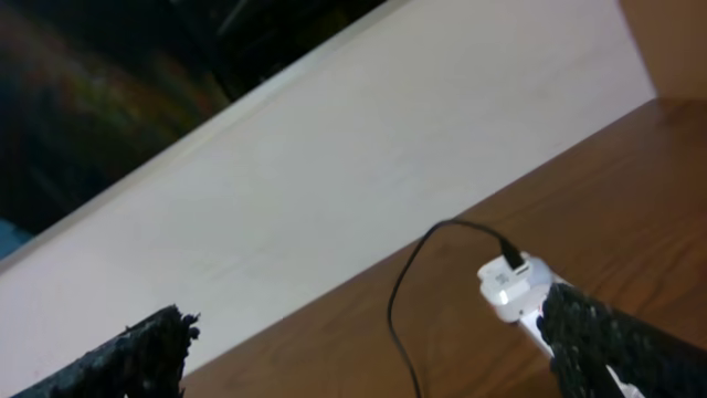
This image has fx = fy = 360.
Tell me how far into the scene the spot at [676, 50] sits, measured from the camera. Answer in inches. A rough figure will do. About 22 inches
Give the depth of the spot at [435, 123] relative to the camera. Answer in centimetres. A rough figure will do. About 62 centimetres
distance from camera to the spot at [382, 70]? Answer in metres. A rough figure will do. About 0.58 metres
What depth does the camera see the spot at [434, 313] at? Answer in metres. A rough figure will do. About 0.48 metres
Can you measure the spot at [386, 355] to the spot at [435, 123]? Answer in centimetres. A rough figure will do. About 38 centimetres
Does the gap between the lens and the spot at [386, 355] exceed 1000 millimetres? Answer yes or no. No
